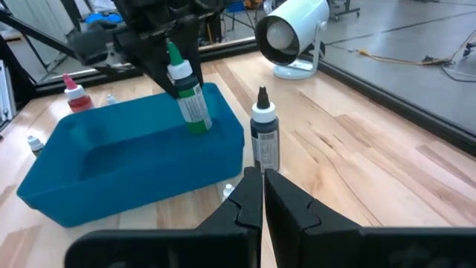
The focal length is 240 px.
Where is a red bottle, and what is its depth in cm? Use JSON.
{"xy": [79, 103], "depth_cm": 40.6}
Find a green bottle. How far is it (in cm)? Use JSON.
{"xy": [190, 100], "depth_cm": 30.4}
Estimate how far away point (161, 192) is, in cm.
30.0
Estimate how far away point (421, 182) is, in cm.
28.7
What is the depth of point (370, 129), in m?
0.381
